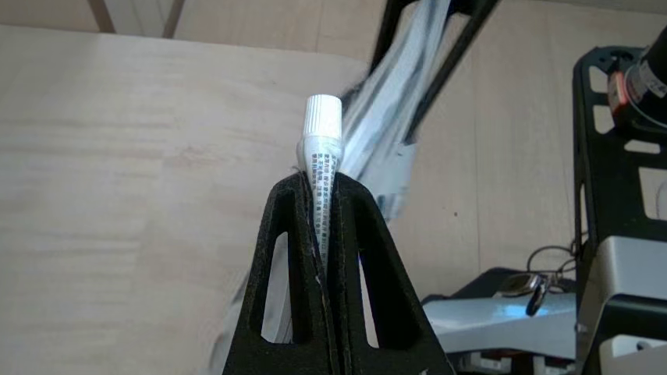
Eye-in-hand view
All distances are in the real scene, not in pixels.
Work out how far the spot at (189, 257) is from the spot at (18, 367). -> about 96 millimetres
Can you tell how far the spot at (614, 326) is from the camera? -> about 441 millimetres
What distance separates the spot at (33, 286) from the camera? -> about 239 millimetres
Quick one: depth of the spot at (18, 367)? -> about 220 millimetres
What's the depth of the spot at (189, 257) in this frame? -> about 255 millimetres
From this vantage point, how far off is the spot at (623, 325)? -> about 439 millimetres
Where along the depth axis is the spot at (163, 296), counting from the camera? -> about 243 millimetres
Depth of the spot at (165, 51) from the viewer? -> about 316 millimetres
